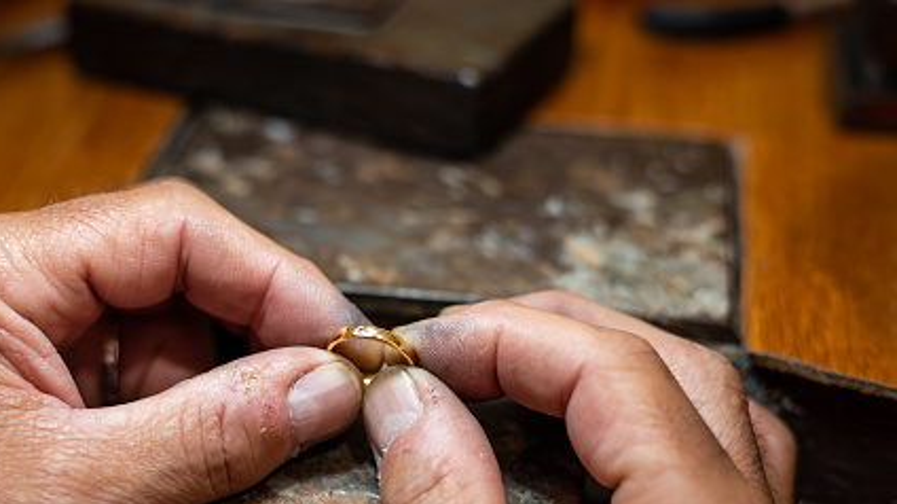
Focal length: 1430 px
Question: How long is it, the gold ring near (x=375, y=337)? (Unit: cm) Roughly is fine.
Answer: 2

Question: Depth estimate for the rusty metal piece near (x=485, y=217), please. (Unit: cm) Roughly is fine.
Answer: 44

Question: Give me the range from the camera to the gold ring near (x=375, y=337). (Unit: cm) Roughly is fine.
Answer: 33

